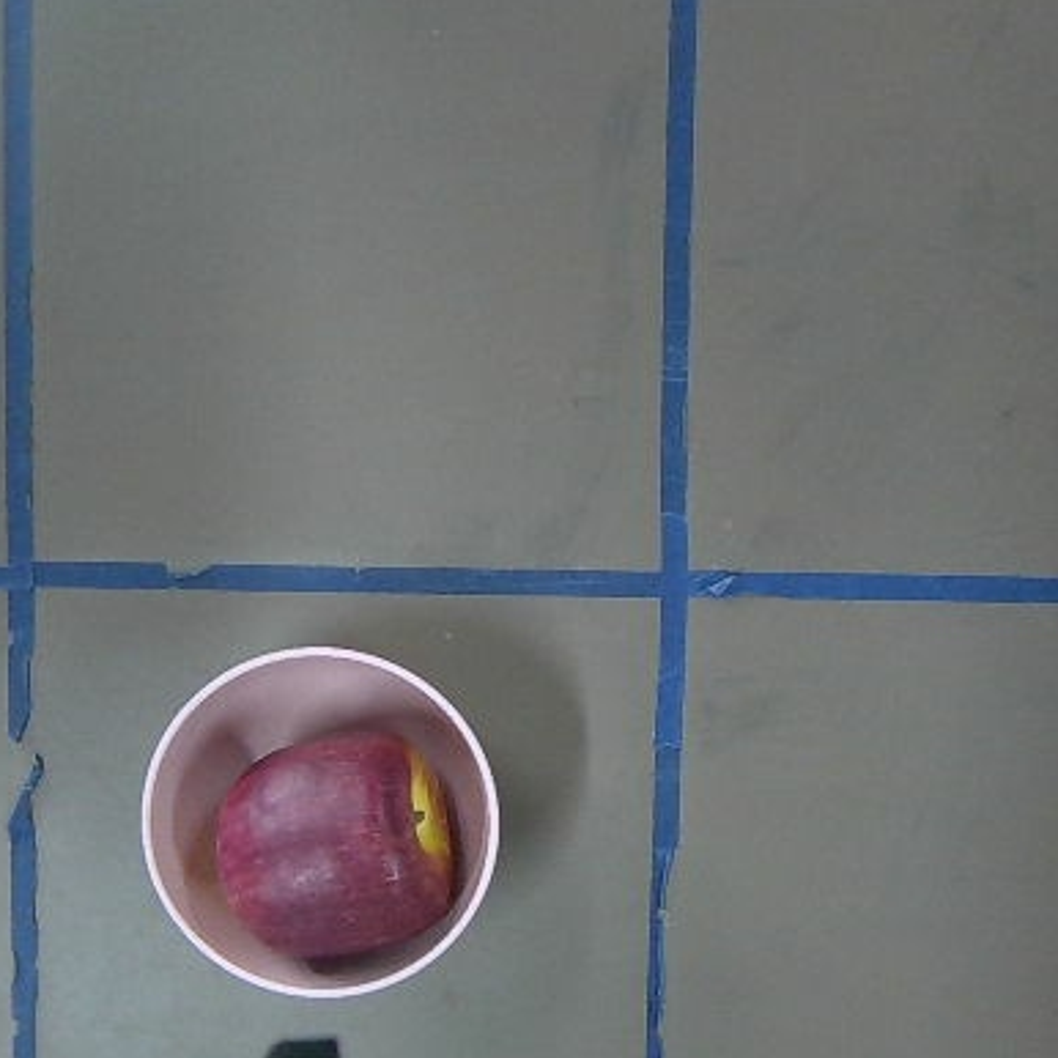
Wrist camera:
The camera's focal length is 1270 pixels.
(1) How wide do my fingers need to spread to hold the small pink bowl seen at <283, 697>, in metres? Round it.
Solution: about 0.12 metres
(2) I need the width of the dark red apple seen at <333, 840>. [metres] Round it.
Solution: about 0.08 metres
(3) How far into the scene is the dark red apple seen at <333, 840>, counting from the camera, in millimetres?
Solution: about 415 millimetres
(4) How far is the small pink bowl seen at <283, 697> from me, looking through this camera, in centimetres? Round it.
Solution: about 47 centimetres
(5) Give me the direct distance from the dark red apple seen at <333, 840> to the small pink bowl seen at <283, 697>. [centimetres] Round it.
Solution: about 7 centimetres
